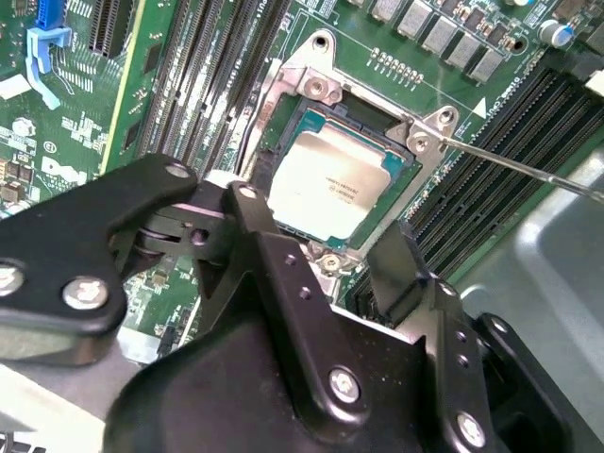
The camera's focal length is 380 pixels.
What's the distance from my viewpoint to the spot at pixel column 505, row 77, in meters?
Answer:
~0.136 meters.
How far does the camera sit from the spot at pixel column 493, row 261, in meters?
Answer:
~0.180 meters.
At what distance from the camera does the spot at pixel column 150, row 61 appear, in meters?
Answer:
~0.120 meters.
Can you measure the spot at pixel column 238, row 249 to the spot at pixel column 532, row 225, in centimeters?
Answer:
~14.2 centimeters.
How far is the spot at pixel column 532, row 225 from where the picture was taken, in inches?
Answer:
~6.7 inches.
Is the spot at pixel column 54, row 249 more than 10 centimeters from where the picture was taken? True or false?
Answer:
False.
